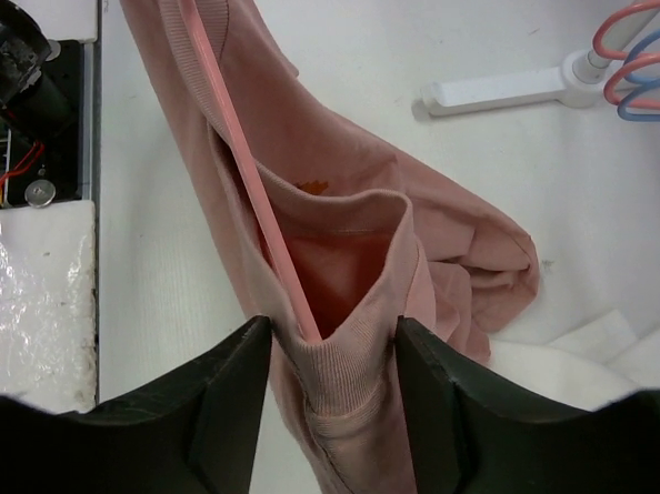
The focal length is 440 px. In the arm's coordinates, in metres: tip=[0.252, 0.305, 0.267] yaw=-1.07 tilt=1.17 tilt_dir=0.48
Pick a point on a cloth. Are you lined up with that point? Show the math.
Cloth: at (438, 244)
Spot straight below the gripper: (319, 377)
Gap right in the image: about 0.105 m
Gap up in the image: about 0.113 m
Image right, in the arm's axes = (cos(yaw), sin(yaw)) = (cos(-1.07), sin(-1.07)) = (0.480, -0.877)
Image up, in the arm's axes = (-sin(yaw), cos(yaw)) = (0.877, 0.480)
Move = gap right * image right + gap up * image up = 0.105 * (0.480, -0.877) + 0.113 * (0.877, 0.480) = (0.150, -0.038) m
Goal = tip + move = (0.252, 0.305) + (0.150, -0.038) = (0.402, 0.267) m
Length of the move = sqrt(0.150^2 + (-0.038)^2) = 0.155 m
Lined up (within 0.02 m)? 0.155 >= 0.02, so no
